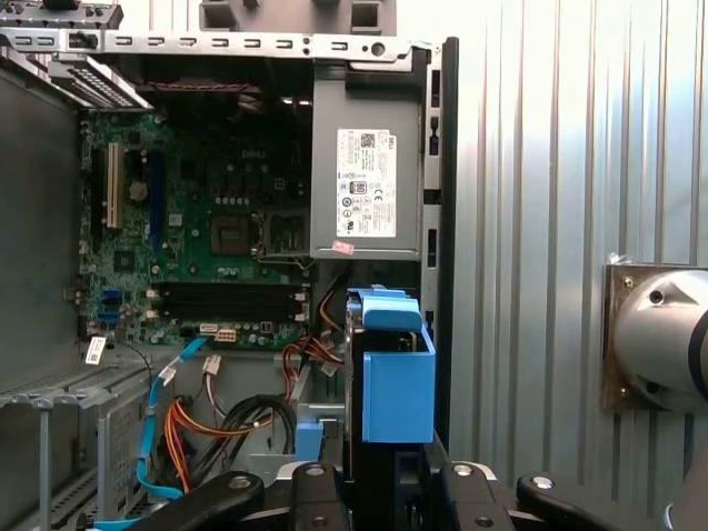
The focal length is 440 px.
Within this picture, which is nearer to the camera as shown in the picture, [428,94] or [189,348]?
[428,94]

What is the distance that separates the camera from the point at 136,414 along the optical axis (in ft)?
1.250

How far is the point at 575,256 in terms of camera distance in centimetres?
47.9

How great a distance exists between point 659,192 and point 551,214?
0.124m

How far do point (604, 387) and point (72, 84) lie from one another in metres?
0.599

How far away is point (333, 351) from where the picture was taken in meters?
0.457

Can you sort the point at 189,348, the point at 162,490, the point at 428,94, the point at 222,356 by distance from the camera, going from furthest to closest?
1. the point at 222,356
2. the point at 189,348
3. the point at 162,490
4. the point at 428,94

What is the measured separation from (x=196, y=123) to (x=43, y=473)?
0.304m

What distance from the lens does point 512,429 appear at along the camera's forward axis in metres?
0.479

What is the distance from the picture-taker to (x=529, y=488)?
0.102 metres

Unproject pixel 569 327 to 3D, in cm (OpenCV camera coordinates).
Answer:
(23.7, 6.8, 47.9)

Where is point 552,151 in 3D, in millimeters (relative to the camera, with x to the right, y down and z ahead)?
(217, -124, 479)

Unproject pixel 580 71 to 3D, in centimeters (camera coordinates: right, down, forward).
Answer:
(24.9, -21.3, 48.0)

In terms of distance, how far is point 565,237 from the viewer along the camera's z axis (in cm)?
47.9

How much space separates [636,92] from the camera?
1.578ft

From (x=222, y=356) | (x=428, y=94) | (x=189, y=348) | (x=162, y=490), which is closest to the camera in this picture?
(x=428, y=94)

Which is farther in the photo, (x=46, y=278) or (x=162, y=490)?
(x=46, y=278)

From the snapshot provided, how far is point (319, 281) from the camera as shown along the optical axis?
463 mm

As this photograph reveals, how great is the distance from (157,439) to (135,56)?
33.8cm

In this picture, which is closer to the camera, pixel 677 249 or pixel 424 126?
pixel 424 126

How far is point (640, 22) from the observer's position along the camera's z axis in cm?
48.2

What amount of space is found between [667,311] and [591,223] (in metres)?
0.115

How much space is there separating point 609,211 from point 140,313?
0.513 m
